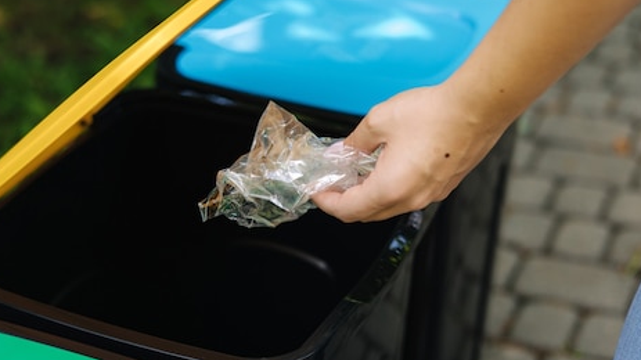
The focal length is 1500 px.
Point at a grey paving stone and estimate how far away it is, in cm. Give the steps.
Location: (575, 283)
Endpoints: (519, 274), (633, 291)
Size in the image = sqrt((633 - 519)^2 + (291 - 274)^2) = 115 px
Real size: about 16.4 cm
Depth = focal length * real size / size in the image = 1500 * 16.4 / 115 = 213.9 cm
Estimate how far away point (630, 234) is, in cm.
225.4
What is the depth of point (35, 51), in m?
2.805
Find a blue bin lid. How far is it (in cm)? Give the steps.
Location: (337, 38)
Endpoints: (179, 54), (494, 18)
Size in the image = sqrt((494 - 179)^2 + (54 - 18)^2) = 317 px
Real size: about 34.1 cm
Depth = focal length * real size / size in the image = 1500 * 34.1 / 317 = 161.4 cm
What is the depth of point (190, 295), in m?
1.597
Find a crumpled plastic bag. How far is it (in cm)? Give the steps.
Location: (283, 173)
Endpoints: (200, 207), (377, 153)
Size in the image = sqrt((377 - 200)^2 + (207 - 153)^2) = 185 px
Real size: about 15.9 cm
Depth = focal length * real size / size in the image = 1500 * 15.9 / 185 = 128.9 cm
